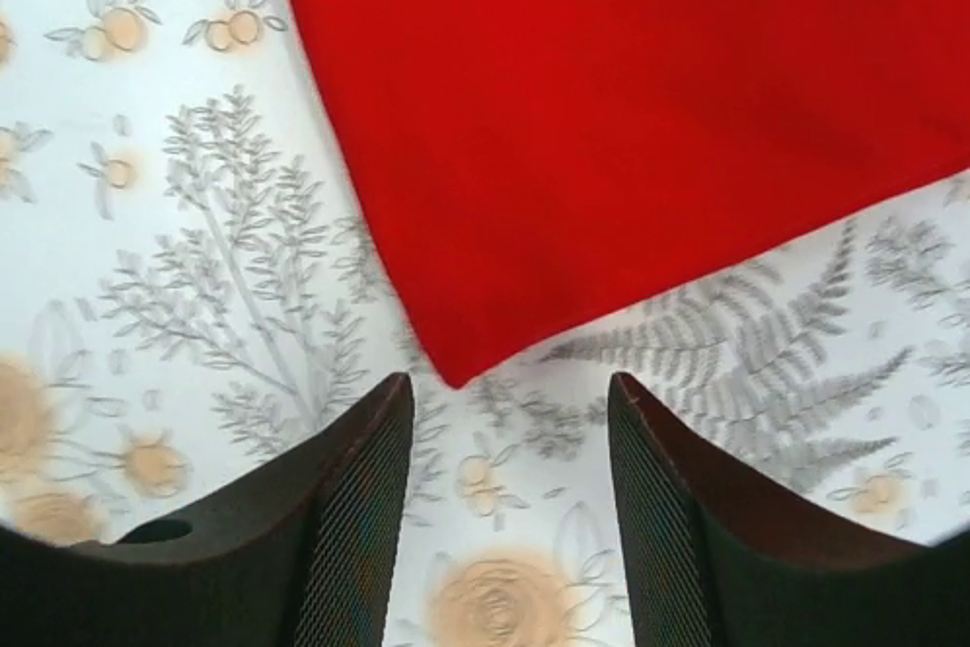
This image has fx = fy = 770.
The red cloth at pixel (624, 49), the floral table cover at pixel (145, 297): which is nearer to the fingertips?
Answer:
the red cloth
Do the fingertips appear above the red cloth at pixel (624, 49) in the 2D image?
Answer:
no
